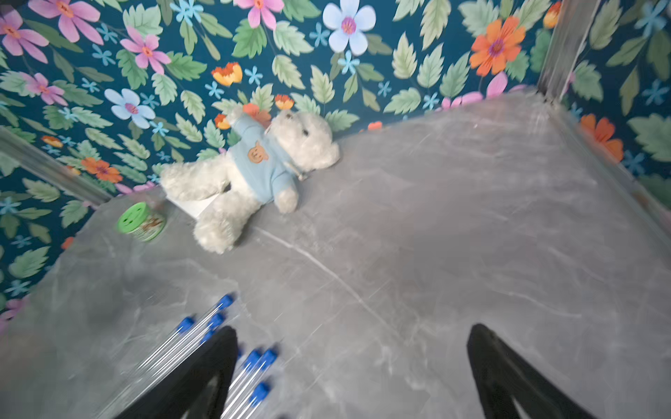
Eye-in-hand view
[INFO] vertical error from the gripper's centerline to the stoppered tubes at column 170, row 343, wrist view: down by 24.8cm
[INFO] jaw tips to the stoppered tubes at column 170, row 343 forward along the gripper's pointing direction: 16.7cm
[INFO] the stoppered tubes at column 170, row 343 side relative to gripper (left/right): left
